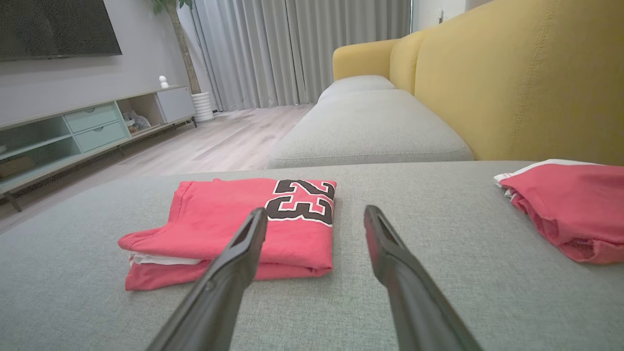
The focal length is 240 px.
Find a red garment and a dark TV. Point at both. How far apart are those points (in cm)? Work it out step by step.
Red garment: pixel (213, 204), depth: about 28.8 cm
Dark TV: pixel (50, 28), depth: about 166.8 cm
Offset across the image: about 225.4 cm
Depth offset = 166.8 - 28.8 = 138.0 cm
Distance = sqrt(offset across the image^2 + depth offset^2) = sqrt(225.4^2 + 138.0^2) = 264.3 cm
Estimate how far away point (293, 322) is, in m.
0.188
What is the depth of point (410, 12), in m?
2.859
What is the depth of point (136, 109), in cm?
247.2
